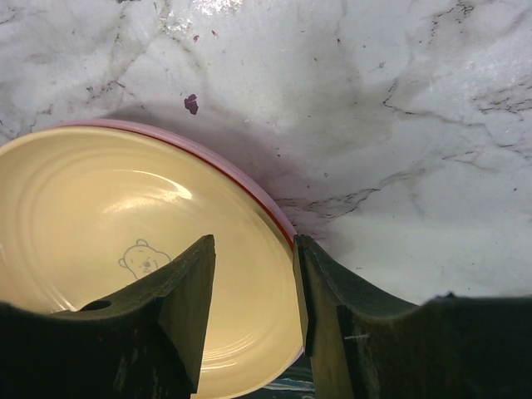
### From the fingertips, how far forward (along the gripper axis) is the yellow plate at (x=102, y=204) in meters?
Roughly 0.038 metres

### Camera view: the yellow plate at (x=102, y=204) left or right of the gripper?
Left

